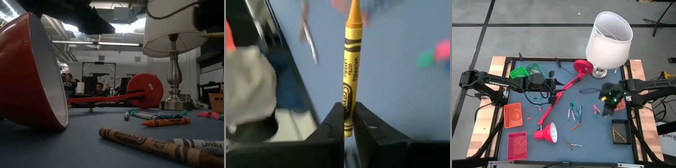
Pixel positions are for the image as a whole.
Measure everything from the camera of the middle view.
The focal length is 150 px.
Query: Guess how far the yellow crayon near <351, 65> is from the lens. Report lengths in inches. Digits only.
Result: 3.3
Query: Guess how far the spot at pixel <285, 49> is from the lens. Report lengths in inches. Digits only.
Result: 16.0
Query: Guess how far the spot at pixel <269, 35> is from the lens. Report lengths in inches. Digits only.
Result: 15.3
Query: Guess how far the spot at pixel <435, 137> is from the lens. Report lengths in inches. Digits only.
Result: 8.6
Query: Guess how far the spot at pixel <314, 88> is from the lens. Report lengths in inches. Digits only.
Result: 15.0
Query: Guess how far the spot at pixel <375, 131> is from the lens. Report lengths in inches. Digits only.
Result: 2.6
